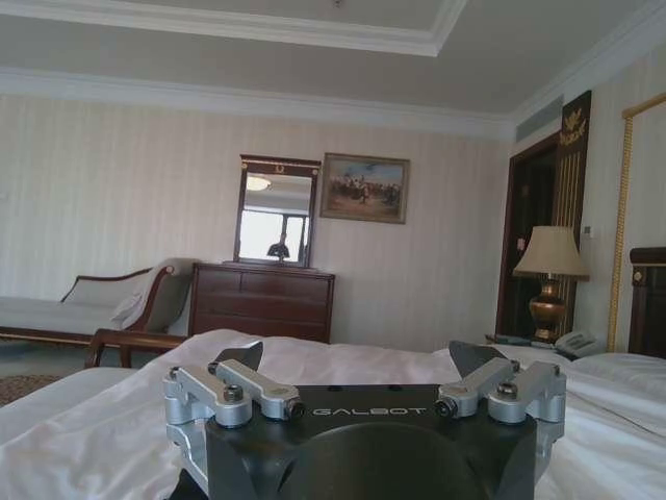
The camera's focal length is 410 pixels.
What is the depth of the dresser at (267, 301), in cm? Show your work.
Actual span: about 111.9 cm
Opposite edges: (191, 297), (332, 305)
Apparent span = sqrt((332 - 191)^2 + (305 - 297)^2) = 141 px
Distance = focal length * actual span / apparent span = 410 * 111.9 / 141 = 325.4 cm
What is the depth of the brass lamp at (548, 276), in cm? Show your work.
Actual span: about 57.0 cm
Opposite edges: (531, 314), (571, 229)
Apparent span = sqrt((571 - 531)^2 + (314 - 229)^2) = 94 px
Distance = focal length * actual span / apparent span = 410 * 57.0 / 94 = 248.6 cm
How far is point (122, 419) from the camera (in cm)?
83.5
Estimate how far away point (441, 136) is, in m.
3.811
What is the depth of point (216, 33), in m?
2.800
